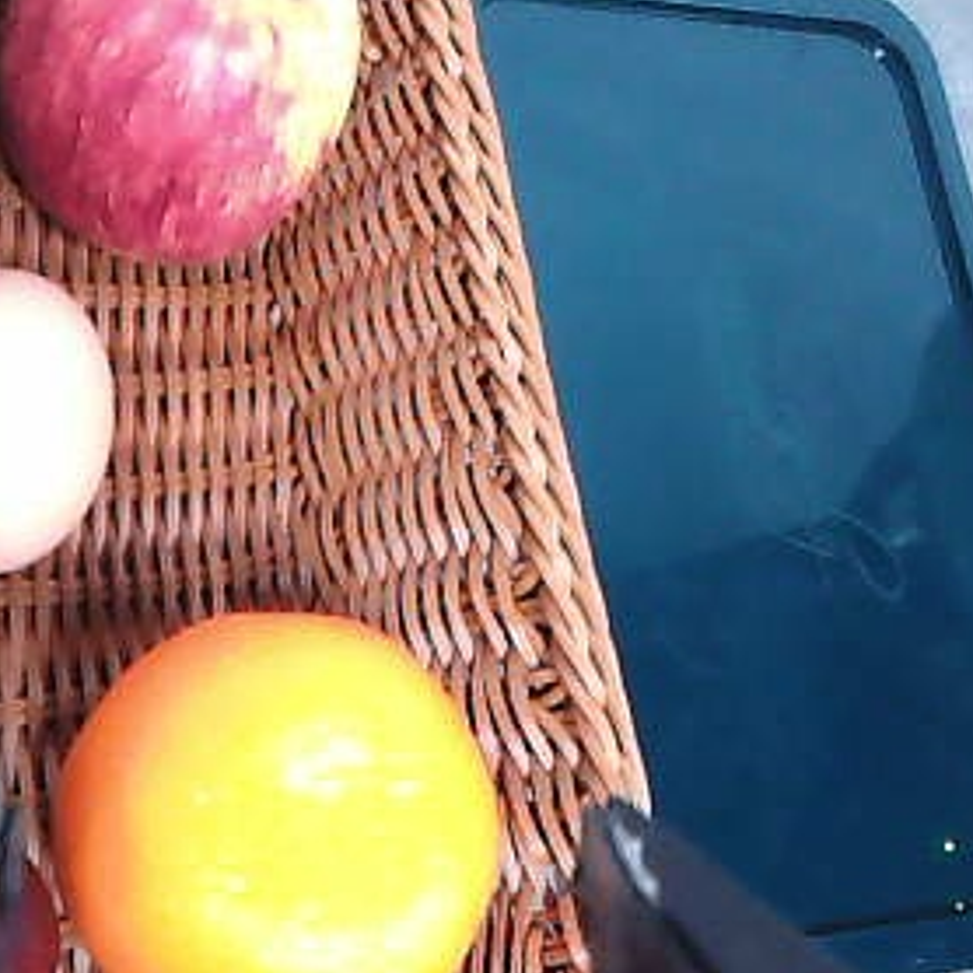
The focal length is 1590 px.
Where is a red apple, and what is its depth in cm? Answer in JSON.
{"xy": [176, 71], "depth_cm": 29.1}
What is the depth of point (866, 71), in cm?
46.7
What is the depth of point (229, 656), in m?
0.272
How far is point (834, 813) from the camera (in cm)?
37.9
